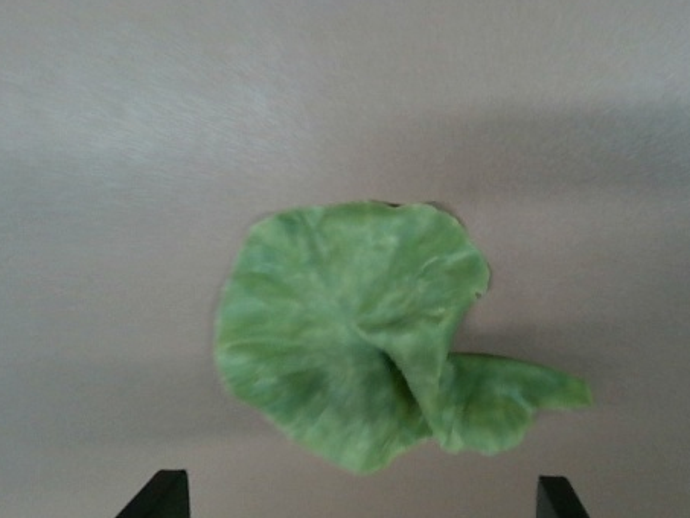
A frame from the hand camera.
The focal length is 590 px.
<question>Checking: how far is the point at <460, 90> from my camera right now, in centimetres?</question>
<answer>Somewhere near 21.9 centimetres.</answer>
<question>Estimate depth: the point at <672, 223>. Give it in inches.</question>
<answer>The depth is 8.7 inches.</answer>
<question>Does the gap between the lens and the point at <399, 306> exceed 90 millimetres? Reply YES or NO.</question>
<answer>YES</answer>
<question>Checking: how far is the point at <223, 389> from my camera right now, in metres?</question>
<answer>Maybe 0.250 metres.</answer>
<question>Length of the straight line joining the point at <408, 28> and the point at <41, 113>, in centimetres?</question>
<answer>I'd say 14.0 centimetres.</answer>
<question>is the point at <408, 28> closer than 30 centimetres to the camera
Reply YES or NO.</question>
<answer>YES</answer>
